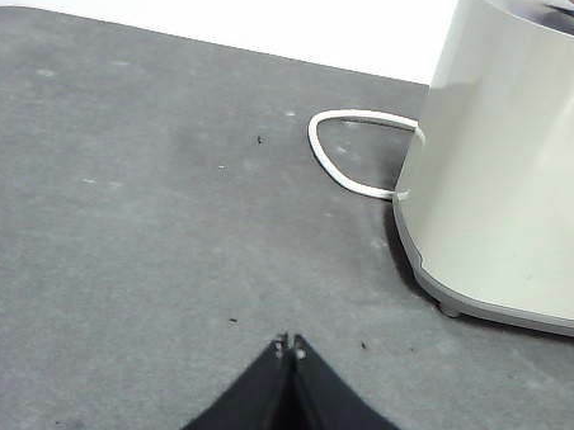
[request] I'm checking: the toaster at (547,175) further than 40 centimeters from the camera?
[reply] Nope.
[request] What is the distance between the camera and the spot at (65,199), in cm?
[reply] 38.5 centimeters.
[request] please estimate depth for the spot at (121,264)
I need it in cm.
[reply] 33.8 centimeters.
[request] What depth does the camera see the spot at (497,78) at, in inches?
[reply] 11.4 inches.
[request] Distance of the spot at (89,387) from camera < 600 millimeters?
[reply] Yep.
